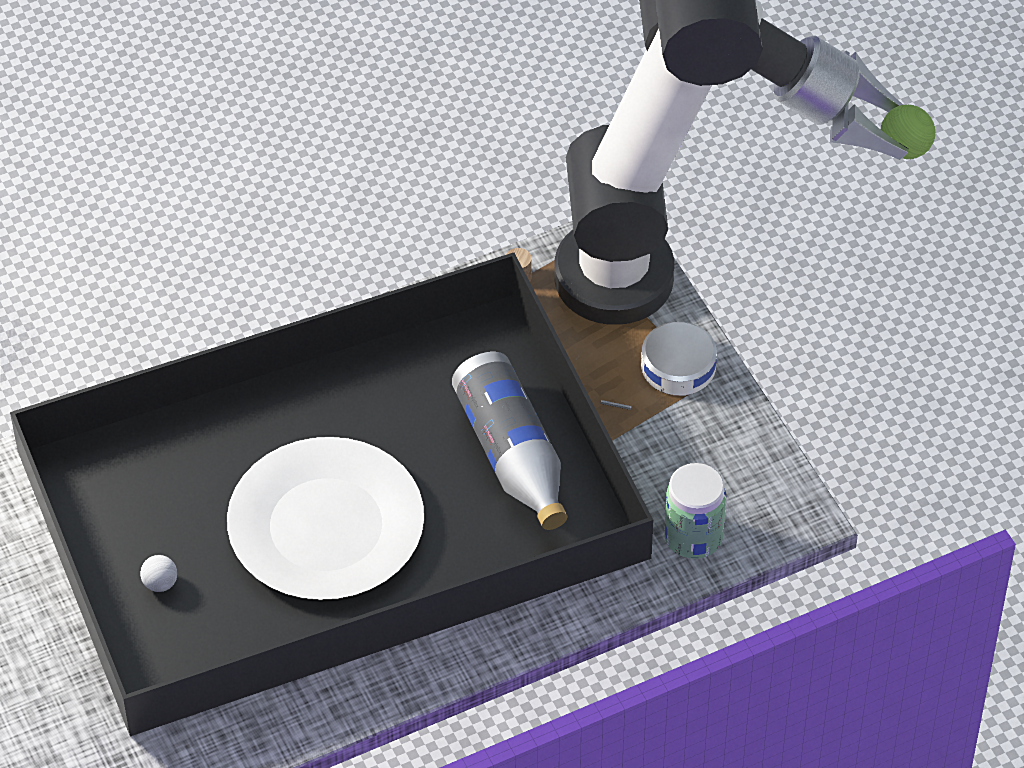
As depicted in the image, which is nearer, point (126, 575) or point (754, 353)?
point (126, 575)

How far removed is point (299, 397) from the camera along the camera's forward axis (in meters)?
3.982

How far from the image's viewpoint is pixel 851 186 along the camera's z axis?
5313 millimetres

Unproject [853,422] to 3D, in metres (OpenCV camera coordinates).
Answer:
(0.490, 0.055, 5.049)

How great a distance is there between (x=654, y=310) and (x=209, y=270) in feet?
4.350

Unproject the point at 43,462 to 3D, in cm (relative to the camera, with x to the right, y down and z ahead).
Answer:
(-52.3, 8.8, 392.9)

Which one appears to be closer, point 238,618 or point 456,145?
point 238,618

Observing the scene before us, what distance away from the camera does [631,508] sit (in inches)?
151.52

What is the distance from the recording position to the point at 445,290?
4012 millimetres

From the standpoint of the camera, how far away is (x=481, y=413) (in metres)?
3.895

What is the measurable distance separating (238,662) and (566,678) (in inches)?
45.86

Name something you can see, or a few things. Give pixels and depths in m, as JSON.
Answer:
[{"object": "plate", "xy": [325, 518], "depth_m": 3.878}, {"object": "bottle", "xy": [511, 434], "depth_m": 3.865}]

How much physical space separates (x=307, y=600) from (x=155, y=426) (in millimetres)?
295

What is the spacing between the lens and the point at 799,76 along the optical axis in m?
3.833

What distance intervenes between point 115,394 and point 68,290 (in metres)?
1.302

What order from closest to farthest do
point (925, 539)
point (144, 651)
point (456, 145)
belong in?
point (144, 651)
point (925, 539)
point (456, 145)

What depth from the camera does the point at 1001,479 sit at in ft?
16.365

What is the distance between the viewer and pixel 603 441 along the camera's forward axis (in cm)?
387.5
